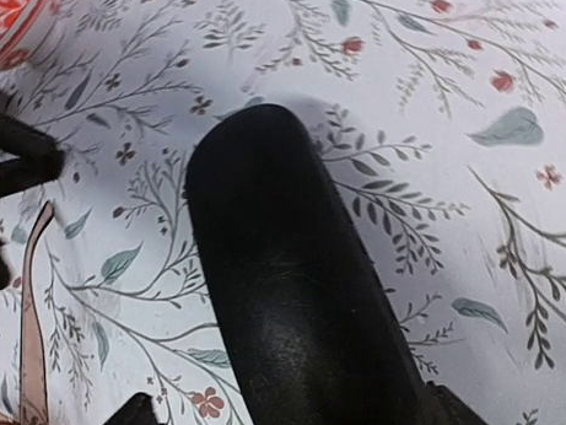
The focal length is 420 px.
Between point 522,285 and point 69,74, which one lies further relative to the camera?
point 69,74

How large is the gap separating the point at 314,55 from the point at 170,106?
88 millimetres

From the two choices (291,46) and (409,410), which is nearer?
(409,410)

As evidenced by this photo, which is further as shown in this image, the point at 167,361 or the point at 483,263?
the point at 167,361

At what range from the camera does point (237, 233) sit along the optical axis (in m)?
0.154

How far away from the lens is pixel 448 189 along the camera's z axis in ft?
0.540

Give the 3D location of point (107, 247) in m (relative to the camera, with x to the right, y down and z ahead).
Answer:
(-0.098, 0.020, 0.219)

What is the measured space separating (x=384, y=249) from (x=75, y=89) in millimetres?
246

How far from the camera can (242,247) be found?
0.151 m

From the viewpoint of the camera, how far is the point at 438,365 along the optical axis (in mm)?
147

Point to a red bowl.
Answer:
[9, 12]

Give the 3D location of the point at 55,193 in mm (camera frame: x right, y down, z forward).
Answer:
(-150, -12, 249)

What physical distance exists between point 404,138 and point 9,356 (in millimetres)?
275

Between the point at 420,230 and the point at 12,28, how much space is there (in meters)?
0.299

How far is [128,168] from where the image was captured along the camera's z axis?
0.229 meters

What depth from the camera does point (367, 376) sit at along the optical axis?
12.2 centimetres

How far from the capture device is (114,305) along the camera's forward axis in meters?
0.207

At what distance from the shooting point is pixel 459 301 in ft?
0.497
